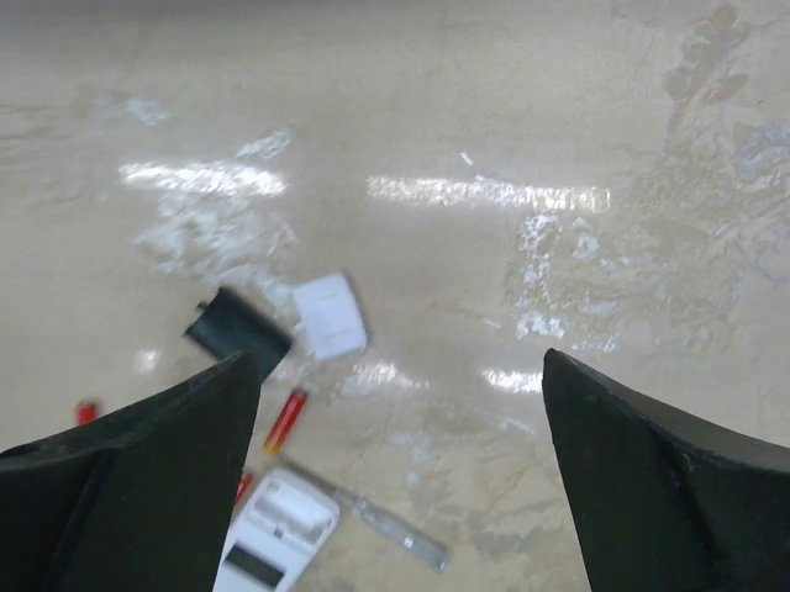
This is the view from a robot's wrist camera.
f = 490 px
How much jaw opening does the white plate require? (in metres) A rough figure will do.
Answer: 0.04
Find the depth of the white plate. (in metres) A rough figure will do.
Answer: 0.30
